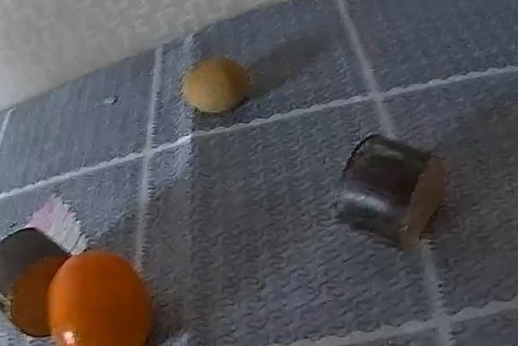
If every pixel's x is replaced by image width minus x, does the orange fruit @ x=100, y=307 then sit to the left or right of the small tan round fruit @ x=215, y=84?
right
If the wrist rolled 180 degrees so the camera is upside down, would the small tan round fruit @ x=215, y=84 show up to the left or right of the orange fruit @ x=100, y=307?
left
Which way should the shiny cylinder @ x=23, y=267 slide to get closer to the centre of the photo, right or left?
right
